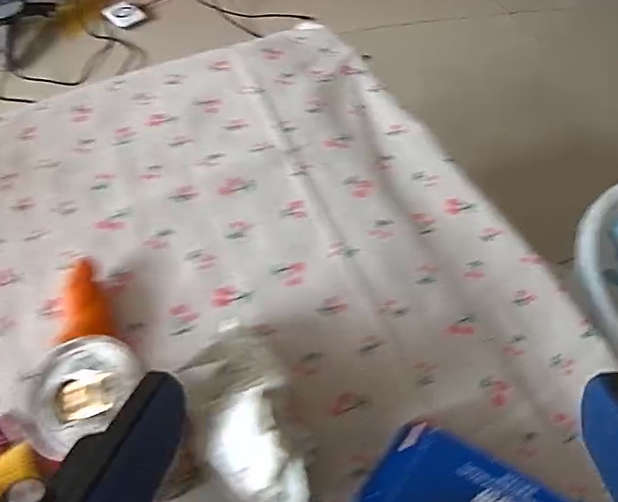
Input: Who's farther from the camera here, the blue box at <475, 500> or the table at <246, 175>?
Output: the table
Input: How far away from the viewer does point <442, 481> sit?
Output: ~217 mm
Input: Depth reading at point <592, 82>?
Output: ~942 mm
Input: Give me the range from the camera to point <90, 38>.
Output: ~945 mm
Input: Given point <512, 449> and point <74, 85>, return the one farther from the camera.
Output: point <74, 85>
